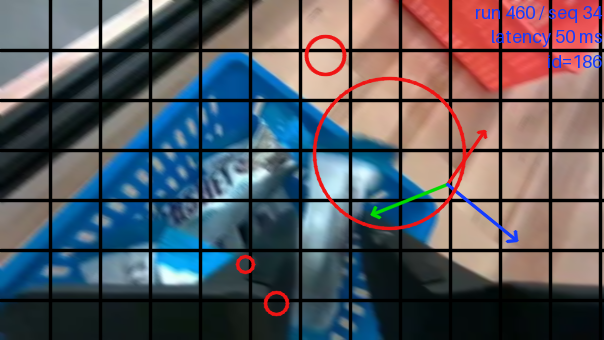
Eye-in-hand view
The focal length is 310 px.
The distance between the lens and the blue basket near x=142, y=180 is 5 inches.
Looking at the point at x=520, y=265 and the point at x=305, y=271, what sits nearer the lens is the point at x=305, y=271.
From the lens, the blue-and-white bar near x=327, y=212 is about 4 inches away.
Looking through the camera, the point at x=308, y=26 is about 8 inches away.
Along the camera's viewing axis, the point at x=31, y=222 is 5 inches out.
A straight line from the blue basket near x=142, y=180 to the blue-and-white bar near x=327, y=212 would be 3 inches long.
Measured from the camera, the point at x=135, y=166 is 4 inches away.
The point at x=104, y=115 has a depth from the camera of 6 inches.
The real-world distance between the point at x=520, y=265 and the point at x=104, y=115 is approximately 11 inches.
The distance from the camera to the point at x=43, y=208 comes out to 6 inches.
